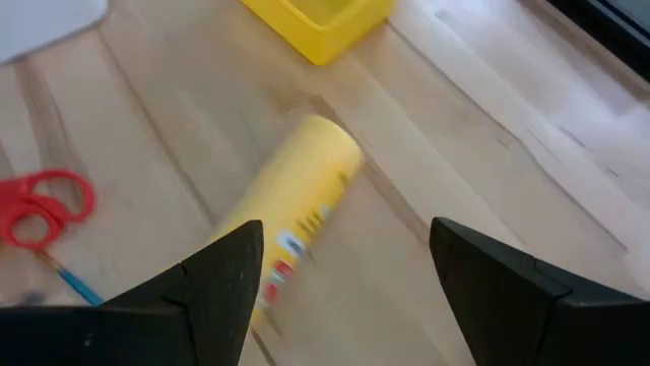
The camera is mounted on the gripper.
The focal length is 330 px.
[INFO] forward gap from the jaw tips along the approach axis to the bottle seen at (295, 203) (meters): 0.072
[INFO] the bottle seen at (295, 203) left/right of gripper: left
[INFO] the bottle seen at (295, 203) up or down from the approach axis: down
